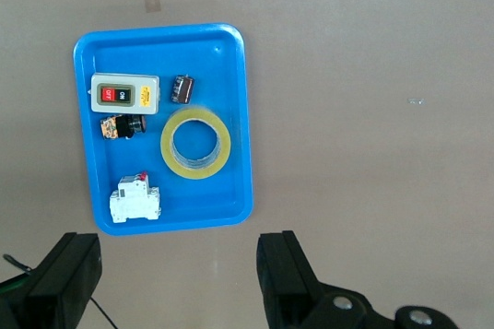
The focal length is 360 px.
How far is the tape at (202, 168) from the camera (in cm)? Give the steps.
Actual size ≈ 11.4 cm
Edges: (195, 107), (195, 179)
Size in the image = 179 − 107 = 72 px
Depth = focal length × actual size ÷ size in the image = 360 × 11.4 ÷ 72 = 57.0 cm
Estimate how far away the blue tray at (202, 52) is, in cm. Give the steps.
Actual size ≈ 32.7 cm
Edges: (156, 28), (172, 229)
Size in the image = √((172 − 156)² + (229 − 28)²) = 202 px
Depth = focal length × actual size ÷ size in the image = 360 × 32.7 ÷ 202 = 58.3 cm
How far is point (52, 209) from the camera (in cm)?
60.9
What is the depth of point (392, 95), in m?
0.611
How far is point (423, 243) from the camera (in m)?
0.660
